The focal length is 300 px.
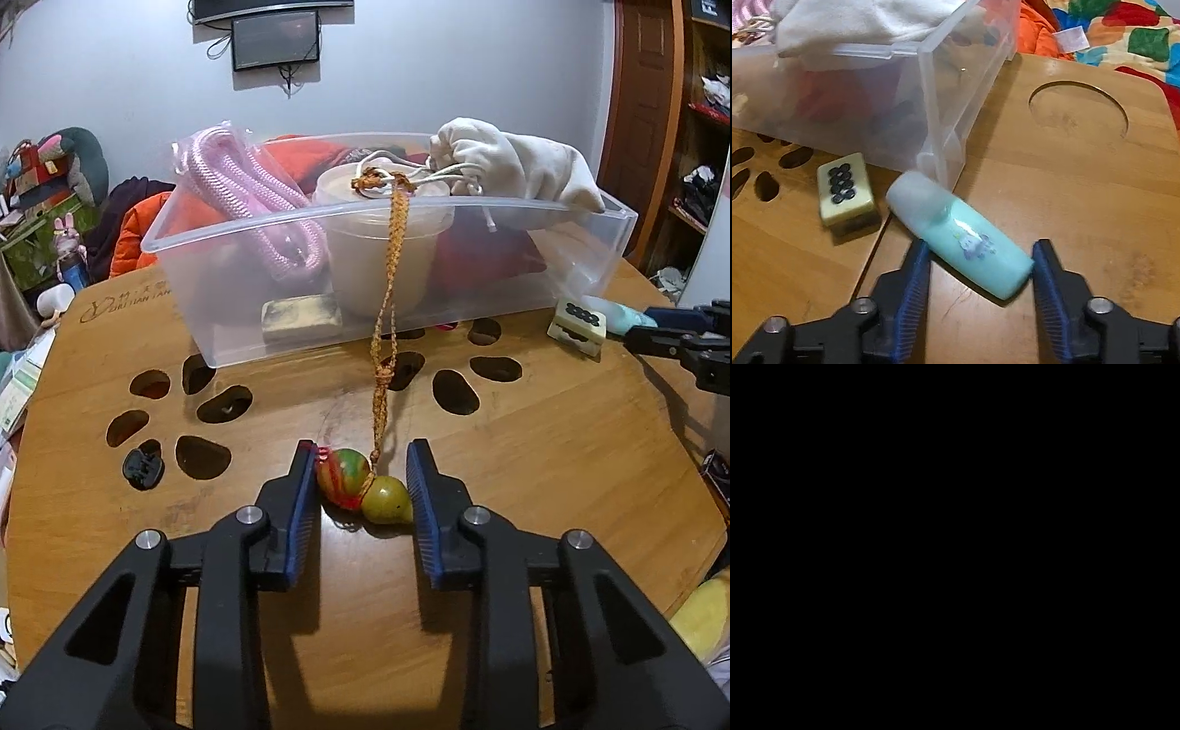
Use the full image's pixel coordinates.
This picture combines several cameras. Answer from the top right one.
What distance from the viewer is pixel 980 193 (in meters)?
0.149

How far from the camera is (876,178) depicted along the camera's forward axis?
0.157m

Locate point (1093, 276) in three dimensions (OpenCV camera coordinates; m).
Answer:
(0.059, 0.042, 0.118)

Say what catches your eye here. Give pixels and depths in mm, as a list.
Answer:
- teal bottle (969, 238): 119 mm
- mahjong tile (846, 189): 131 mm

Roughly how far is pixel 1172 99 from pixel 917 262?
21.00 inches

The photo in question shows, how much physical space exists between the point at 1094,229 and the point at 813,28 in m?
0.147

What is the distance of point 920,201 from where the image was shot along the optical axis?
0.126 m

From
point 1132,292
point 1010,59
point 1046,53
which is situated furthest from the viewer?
point 1046,53

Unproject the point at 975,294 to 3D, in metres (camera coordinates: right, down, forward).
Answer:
(0.007, 0.046, 0.119)

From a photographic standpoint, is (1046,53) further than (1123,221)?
Yes

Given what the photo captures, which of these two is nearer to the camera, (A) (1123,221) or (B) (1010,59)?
(A) (1123,221)

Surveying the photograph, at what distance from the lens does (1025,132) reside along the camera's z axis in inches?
6.89

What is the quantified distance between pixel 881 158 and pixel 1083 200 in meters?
0.103

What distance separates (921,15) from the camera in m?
0.126

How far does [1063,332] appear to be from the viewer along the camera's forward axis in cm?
6.9

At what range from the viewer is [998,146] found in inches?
6.65

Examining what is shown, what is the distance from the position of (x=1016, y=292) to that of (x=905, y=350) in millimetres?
60

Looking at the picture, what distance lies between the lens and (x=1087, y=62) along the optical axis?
544 mm
